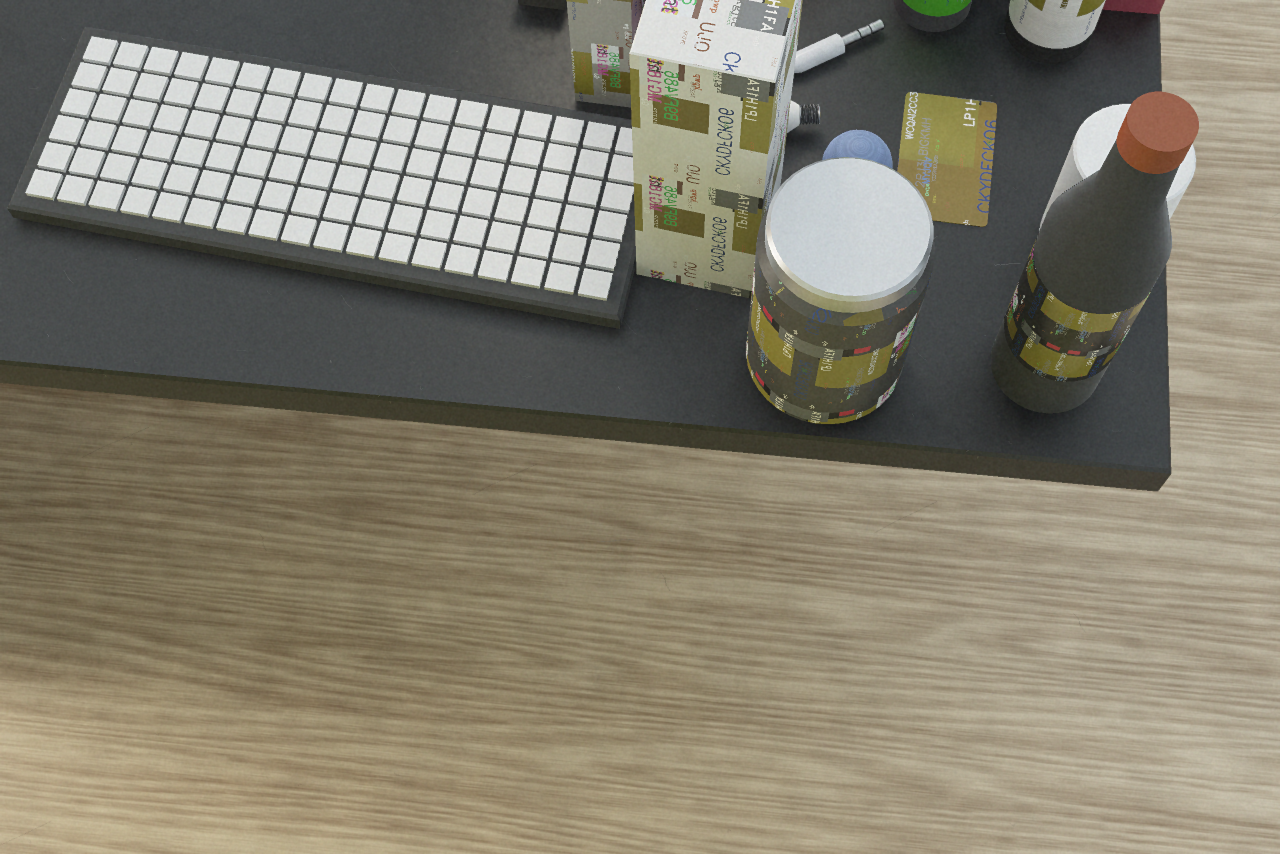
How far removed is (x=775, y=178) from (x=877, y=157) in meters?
0.07

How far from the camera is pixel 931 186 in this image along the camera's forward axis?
93.9 cm

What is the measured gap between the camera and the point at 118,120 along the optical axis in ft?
3.11

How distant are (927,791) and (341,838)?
538mm

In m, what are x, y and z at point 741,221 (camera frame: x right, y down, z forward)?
(0.052, -0.106, 0.840)

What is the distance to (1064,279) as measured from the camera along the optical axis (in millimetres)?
764

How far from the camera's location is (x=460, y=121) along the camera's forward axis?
3.093ft

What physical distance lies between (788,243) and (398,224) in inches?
10.08

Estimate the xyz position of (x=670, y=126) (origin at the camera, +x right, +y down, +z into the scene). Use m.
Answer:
(0.015, -0.143, 0.778)

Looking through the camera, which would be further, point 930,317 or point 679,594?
point 679,594

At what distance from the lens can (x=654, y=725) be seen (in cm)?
152.4

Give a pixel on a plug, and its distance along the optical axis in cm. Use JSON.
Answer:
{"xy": [832, 47], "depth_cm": 96.7}

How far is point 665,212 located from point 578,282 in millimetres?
77

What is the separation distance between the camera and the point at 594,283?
0.90m

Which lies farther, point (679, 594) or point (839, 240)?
point (679, 594)

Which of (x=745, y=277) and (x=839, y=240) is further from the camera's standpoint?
(x=745, y=277)

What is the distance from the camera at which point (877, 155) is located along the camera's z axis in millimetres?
906

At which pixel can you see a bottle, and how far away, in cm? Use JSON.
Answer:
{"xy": [1094, 263], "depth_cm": 74.7}

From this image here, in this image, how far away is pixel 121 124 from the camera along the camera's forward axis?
949 mm
